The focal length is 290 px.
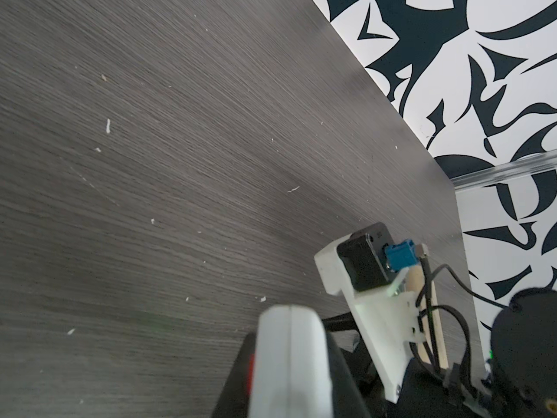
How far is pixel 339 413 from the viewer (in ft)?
0.226

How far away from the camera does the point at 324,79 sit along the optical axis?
0.429 meters

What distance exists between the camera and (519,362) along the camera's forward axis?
0.402ft

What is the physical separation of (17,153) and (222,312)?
162mm

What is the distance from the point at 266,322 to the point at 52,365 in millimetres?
158

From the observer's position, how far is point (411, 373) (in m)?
0.193

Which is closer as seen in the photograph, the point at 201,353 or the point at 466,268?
the point at 201,353

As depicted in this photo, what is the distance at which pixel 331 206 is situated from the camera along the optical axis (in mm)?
373

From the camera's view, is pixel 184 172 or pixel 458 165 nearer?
pixel 184 172

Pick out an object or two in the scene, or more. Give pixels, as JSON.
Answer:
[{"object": "remote control", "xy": [287, 377]}]

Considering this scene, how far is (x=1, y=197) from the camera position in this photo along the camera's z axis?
15.6 cm

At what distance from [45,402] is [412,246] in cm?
22.2

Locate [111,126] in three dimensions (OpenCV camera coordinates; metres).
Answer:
(-0.115, -0.054, 0.200)

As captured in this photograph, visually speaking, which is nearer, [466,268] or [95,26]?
[95,26]

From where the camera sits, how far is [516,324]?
13.2 cm

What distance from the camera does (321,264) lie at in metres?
0.194

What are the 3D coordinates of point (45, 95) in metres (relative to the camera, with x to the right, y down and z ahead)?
(-0.142, -0.065, 0.176)

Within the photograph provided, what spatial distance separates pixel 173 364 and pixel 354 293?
4.99 inches
